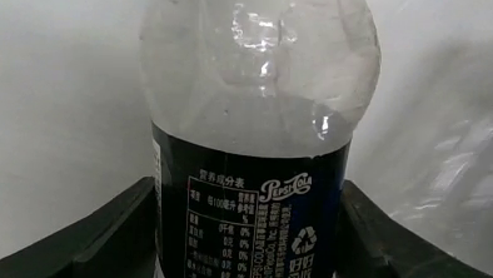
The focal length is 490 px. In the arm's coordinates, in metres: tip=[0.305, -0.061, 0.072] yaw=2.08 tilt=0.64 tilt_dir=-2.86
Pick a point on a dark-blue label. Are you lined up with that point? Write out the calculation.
Dark-blue label: pixel (253, 237)
Where the gripper would land if lowered vertically: (245, 190)
Error right in the picture ≈ -0.003 m
Error up in the picture ≈ 0.004 m
Picture right, in the arm's axes = (cos(yaw), sin(yaw)) = (cos(2.08), sin(2.08)) = (-0.487, 0.873)
Picture up, in the arm's axes = (-sin(yaw), cos(yaw)) = (-0.873, -0.487)
Move = error right × picture right + error up × picture up = -0.003 × (-0.487, 0.873) + 0.004 × (-0.873, -0.487) = (-0.002, -0.005) m
Goal = tip + move = (0.305, -0.061) + (-0.002, -0.005) = (0.303, -0.066) m
Length of the move = √((-0.002)² + (-0.005)²) = 0.005 m
Lined up (within 0.02 m)? 0.005 < 0.02, so yes
